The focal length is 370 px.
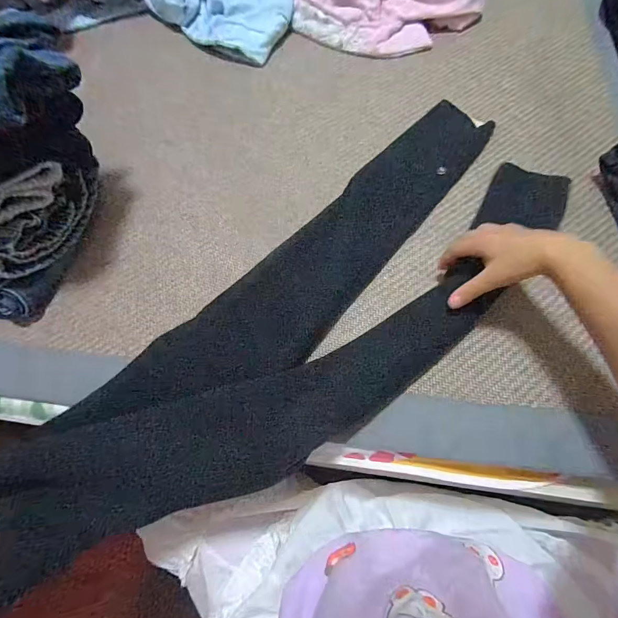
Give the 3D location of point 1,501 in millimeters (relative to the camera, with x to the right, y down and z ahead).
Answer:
(-269, 170, 321)

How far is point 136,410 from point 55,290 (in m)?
0.201

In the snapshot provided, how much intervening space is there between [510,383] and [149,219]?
19.05 inches

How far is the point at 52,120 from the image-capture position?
40.6cm

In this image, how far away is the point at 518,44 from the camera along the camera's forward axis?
2.032ft

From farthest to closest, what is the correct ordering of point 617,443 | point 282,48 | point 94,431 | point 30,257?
point 282,48 → point 30,257 → point 94,431 → point 617,443

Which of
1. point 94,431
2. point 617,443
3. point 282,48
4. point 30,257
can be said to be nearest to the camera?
point 617,443

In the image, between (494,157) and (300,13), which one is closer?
(494,157)

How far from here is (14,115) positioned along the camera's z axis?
0.348m

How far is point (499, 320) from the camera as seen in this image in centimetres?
38.8

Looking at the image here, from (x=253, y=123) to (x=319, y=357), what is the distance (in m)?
0.396

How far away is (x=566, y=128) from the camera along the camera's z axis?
1.685 feet

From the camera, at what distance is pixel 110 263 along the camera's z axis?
18.92 inches

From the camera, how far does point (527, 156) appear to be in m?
0.500

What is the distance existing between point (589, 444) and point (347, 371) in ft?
0.760

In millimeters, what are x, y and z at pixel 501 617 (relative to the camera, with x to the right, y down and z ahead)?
(133, 213, 234)

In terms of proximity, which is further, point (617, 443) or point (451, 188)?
point (451, 188)

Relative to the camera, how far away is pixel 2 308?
1.407ft

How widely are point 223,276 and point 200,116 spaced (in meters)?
0.318

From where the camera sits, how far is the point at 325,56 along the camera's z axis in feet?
2.120

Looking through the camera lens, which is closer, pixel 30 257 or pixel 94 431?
pixel 94 431

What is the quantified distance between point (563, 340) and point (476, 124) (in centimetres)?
33.3

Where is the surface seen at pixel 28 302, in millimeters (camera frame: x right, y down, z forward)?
(-322, -5, 435)
